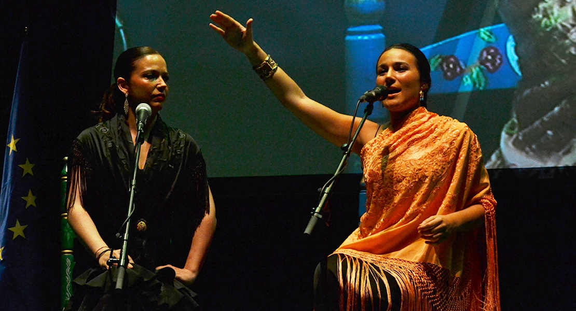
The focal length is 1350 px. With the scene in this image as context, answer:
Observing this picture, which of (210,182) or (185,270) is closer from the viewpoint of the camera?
(185,270)

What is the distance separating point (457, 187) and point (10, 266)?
326cm

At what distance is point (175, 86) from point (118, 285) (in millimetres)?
3800

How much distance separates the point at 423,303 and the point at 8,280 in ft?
11.0

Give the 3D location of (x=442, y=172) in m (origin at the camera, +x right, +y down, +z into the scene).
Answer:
(0.54, 0.06, 4.73)

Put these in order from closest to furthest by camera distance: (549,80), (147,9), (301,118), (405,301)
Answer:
1. (405,301)
2. (301,118)
3. (549,80)
4. (147,9)

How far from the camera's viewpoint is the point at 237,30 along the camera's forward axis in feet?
17.1

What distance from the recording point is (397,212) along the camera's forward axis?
4.75 metres

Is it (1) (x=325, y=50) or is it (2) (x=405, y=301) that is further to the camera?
(1) (x=325, y=50)

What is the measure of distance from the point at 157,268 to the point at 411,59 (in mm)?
1245

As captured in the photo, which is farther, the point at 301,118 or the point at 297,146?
the point at 297,146

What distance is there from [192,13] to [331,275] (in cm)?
352

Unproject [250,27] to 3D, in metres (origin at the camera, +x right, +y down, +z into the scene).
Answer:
(-0.14, -0.50, 5.23)

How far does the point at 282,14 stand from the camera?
750 cm

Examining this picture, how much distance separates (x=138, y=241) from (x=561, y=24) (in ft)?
8.96

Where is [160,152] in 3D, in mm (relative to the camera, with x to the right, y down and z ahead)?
(-491, -13, 5207)

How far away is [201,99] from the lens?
761cm

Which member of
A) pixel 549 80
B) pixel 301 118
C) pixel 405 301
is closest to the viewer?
pixel 405 301

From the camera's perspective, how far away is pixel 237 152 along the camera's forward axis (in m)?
7.50

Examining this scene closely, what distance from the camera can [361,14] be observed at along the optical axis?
7316mm

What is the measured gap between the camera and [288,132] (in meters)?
7.48

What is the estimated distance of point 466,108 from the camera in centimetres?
691

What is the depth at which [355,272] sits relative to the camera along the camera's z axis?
4410mm
